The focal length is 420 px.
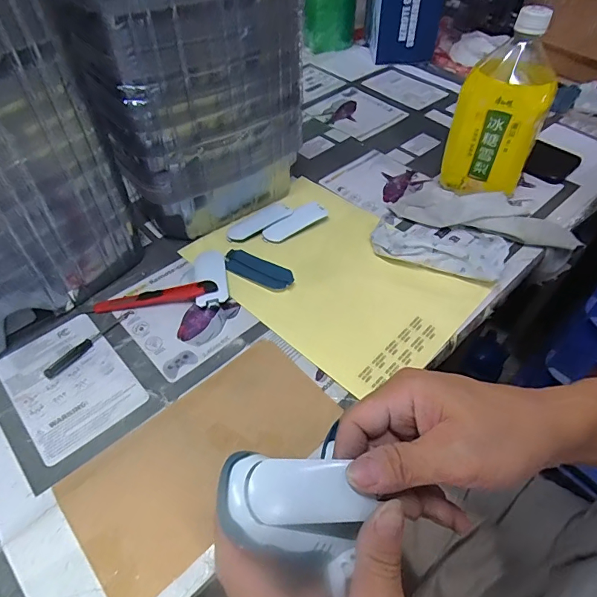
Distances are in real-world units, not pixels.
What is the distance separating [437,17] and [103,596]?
104.2 centimetres

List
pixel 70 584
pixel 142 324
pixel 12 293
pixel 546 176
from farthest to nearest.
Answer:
1. pixel 546 176
2. pixel 142 324
3. pixel 12 293
4. pixel 70 584

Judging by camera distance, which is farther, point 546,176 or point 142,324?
point 546,176

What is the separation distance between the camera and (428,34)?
32.59 inches

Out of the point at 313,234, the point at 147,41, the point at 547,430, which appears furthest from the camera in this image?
the point at 313,234

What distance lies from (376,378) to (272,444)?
109 mm

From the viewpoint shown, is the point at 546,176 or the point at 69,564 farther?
the point at 546,176

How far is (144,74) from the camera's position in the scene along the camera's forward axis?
34.8cm

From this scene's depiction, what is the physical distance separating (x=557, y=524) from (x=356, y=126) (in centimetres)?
58.0

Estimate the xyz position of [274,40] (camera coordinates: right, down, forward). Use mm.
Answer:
(-23, -240, 393)

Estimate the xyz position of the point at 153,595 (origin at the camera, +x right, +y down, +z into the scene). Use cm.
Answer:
(-9.6, 19.6, 28.0)

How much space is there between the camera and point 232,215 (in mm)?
521

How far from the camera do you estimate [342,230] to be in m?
0.508

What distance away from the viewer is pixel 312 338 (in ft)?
1.343

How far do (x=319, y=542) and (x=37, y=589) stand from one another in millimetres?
195

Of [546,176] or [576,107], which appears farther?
[576,107]

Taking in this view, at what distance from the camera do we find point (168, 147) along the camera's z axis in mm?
404

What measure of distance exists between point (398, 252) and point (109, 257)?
1.005 feet

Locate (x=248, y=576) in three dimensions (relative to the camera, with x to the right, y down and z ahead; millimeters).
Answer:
(-27, 147, 224)

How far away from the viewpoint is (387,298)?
44.8cm

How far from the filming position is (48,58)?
300 millimetres

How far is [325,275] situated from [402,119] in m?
0.367

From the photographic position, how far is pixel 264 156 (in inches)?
18.91
